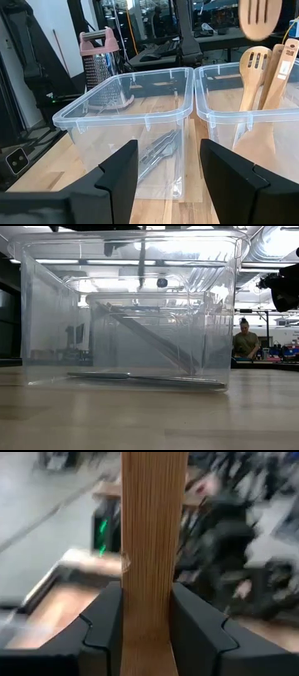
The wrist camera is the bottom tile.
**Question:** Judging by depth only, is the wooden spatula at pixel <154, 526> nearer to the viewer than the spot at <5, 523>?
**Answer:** yes

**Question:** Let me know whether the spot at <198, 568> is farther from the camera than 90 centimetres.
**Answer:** no

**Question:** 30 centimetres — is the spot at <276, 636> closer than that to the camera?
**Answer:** no

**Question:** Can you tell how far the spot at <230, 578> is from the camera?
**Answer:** 45.6 centimetres

